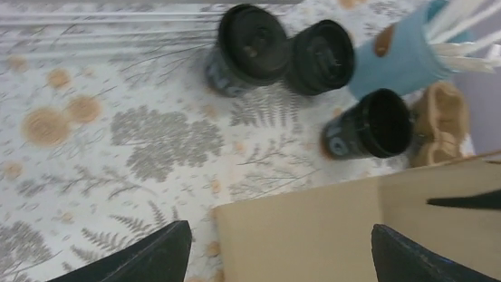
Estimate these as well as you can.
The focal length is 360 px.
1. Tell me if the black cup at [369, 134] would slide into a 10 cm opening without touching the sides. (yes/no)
yes
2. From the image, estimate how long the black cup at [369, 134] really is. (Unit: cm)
11.5 cm
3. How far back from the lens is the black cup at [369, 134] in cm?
43.6 cm
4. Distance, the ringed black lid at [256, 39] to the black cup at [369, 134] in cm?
17.3 cm
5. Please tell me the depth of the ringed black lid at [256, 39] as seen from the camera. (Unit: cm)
37.6 cm
